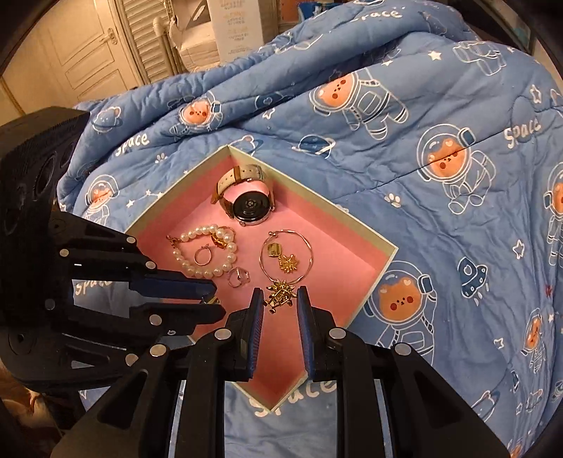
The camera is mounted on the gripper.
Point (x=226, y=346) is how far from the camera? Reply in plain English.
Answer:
The depth of point (x=226, y=346) is 7.3 cm.
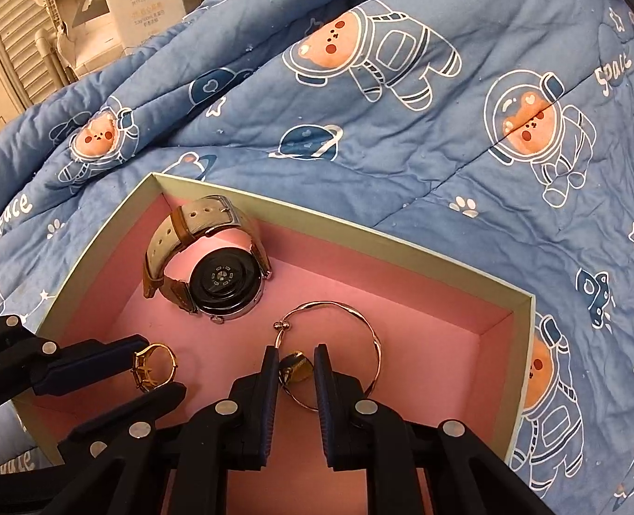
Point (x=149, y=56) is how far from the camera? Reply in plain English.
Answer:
The depth of point (x=149, y=56) is 18.0 cm.
